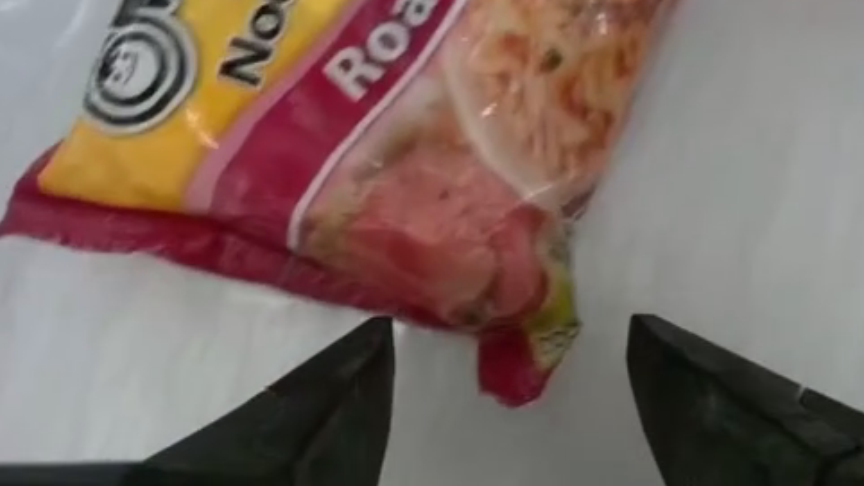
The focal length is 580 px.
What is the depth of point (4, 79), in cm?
14.0
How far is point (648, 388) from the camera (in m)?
0.10
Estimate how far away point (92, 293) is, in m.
0.13
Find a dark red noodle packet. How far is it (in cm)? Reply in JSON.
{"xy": [404, 115], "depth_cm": 9.5}
